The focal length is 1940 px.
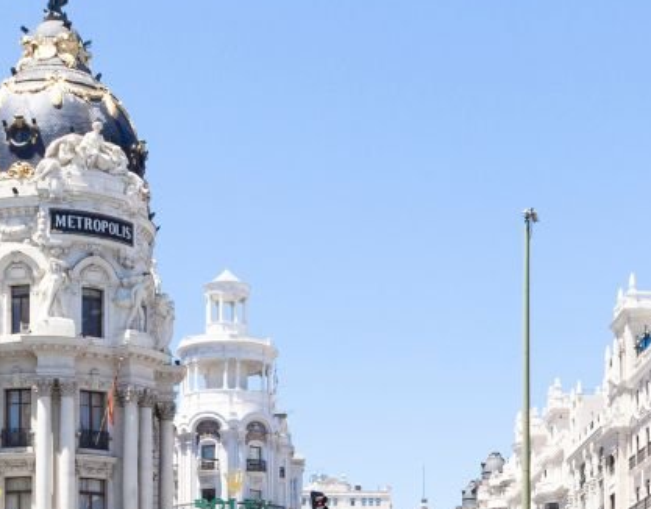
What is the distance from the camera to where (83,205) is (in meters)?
78.9

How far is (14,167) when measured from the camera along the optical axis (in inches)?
3118

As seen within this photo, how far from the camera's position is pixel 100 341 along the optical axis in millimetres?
78682

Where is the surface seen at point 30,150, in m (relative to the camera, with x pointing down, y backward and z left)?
(-4.24, -79.70, 12.07)

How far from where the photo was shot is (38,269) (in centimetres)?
7825

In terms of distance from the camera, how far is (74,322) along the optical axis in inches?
3085

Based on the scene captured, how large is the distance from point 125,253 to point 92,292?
2111 millimetres

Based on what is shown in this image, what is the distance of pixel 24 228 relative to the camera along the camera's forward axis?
258ft

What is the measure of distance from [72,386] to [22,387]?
202cm

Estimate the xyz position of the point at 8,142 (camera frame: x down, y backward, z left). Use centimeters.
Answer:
(-457, -7998, 1301)

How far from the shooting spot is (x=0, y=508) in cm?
7789

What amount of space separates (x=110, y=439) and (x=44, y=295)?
6545 mm

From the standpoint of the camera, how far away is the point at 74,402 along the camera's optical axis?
7832 centimetres

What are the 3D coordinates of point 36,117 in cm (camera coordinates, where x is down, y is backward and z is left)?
(-562, -8030, 1190)

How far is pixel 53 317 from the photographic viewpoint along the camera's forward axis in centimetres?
7799
